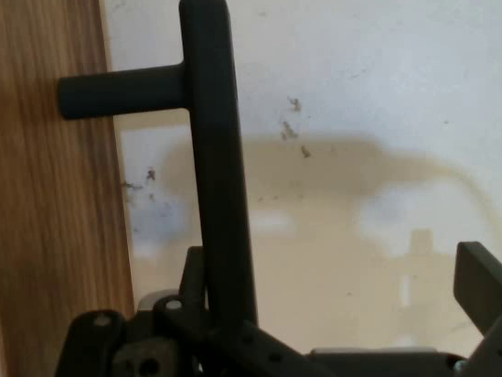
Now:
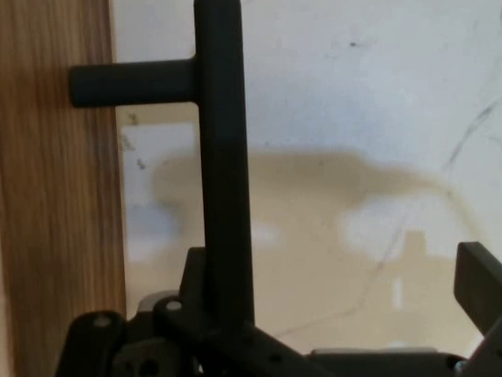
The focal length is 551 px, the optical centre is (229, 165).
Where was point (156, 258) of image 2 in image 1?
[327, 242]
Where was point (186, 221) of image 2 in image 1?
[358, 202]
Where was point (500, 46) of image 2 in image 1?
out of view
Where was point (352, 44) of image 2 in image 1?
out of view
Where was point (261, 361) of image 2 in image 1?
on the gripper
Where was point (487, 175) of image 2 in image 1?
out of view
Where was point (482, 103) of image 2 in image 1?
out of view
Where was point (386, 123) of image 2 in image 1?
out of view
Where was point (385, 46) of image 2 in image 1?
out of view
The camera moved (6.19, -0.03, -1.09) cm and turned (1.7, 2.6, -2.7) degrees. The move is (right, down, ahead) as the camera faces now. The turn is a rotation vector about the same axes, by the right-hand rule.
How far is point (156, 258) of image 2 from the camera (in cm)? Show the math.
Same point in image 1: (327, 242)
Lens distortion: small
Corrected for the turn = (327, 242) rotated by (-1.7, -2.6, 2.7) degrees = (298, 262)
Parallax in x = 298 − 156 = 142 px
Pixels from centre = 298 − 229 = 69 px
Depth = (focal length × move right − pixels from centre × move ahead) / parallax = (551 × 6.19 − 69 × (-1.09)) / 142 = (3410.69 − (-75.21)) / 142 = 3485.9 / 142 = 24.5 cm
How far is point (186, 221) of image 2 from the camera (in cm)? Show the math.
Same point in image 1: (358, 202)
Lens distortion: small
Corrected for the turn = (358, 202) rotated by (-1.7, -2.6, 2.7) degrees = (330, 223)
Parallax in x = 330 − 186 = 144 px
Pixels from centre = 330 − 229 = 101 px
Depth = (focal length × move right − pixels from centre × move ahead) / parallax = (551 × 6.19 − 101 × (-1.09)) / 144 = (3410.69 − (-110.09)) / 144 = 3520.78 / 144 = 24.4 cm
